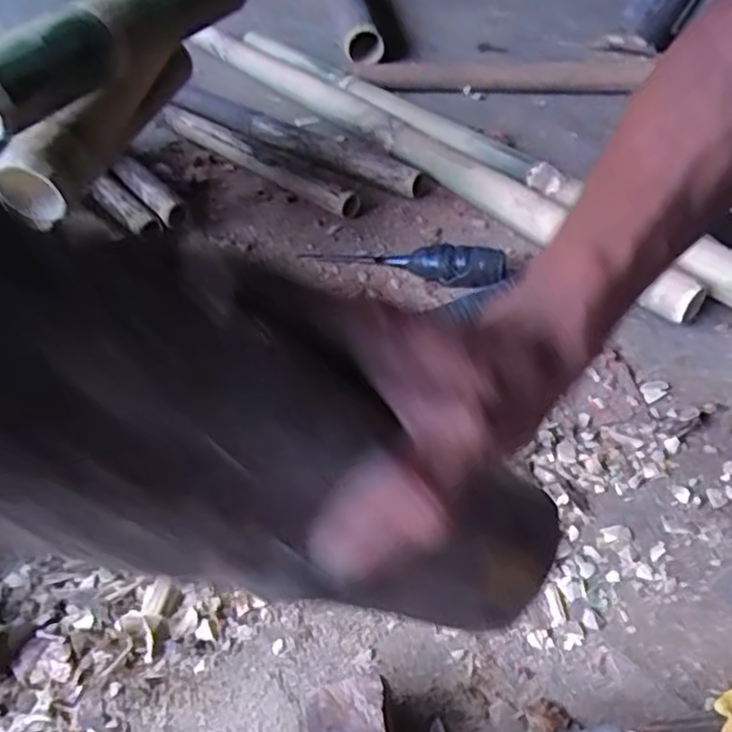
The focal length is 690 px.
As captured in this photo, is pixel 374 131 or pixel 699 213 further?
pixel 374 131

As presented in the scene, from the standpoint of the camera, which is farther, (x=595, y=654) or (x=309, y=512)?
(x=595, y=654)

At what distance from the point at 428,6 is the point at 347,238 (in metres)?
0.585

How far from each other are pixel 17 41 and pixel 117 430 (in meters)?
0.400

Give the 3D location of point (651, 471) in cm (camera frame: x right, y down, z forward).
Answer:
(21.7, 8.0, 51.6)

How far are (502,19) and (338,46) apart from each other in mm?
276

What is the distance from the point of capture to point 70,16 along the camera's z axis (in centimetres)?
46.8

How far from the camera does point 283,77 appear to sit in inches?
36.64

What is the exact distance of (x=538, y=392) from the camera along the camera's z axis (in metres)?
0.218

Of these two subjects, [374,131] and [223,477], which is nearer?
[223,477]

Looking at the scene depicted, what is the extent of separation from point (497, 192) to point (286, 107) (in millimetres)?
339

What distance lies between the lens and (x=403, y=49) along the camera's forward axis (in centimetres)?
95.6

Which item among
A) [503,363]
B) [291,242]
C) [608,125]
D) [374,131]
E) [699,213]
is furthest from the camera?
[608,125]

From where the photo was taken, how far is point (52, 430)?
0.420 feet

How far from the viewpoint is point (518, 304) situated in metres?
0.253

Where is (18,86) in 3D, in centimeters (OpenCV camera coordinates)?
(-21.2, -17.1, 43.6)

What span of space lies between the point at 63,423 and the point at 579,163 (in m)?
0.820

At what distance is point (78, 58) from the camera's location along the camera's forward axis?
0.475 m

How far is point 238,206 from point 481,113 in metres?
0.337

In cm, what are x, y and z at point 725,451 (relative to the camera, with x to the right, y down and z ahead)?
(28.1, 6.7, 52.9)

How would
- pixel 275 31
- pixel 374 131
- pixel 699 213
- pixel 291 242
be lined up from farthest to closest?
pixel 275 31 > pixel 374 131 > pixel 291 242 > pixel 699 213

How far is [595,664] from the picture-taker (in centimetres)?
42.2

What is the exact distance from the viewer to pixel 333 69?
88.7 centimetres
